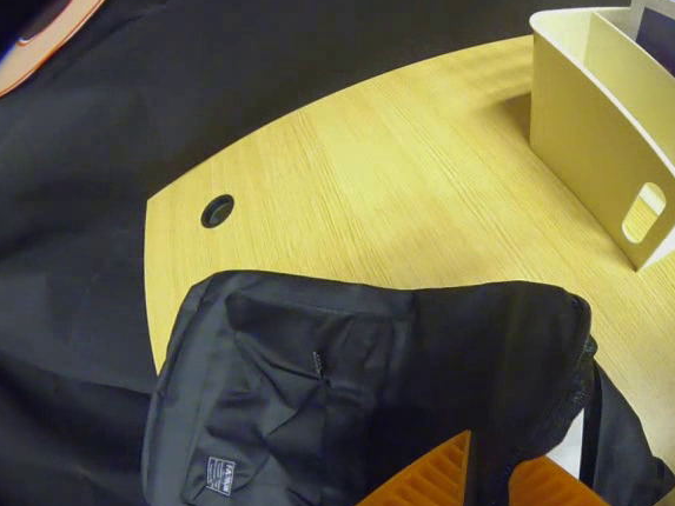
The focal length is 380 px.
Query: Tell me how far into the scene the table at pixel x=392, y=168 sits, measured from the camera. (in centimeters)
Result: 47
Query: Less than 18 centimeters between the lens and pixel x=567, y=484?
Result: yes
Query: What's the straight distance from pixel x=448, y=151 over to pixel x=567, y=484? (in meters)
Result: 0.45
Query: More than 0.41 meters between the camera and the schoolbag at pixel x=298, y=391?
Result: no
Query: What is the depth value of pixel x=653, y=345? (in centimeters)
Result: 25
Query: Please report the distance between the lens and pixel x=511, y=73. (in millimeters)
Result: 499
